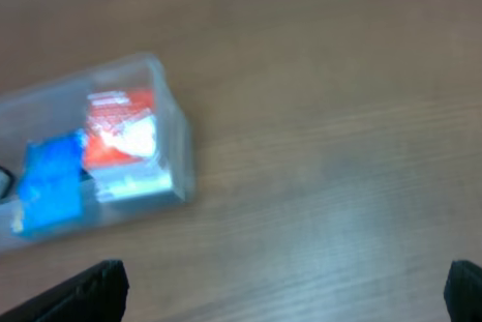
What's the distance between the gripper's fingertips and the container seen at (x=37, y=114)? No need to be exact. Answer in a sentence.
The fingertips are 411 mm from the container seen at (x=37, y=114).

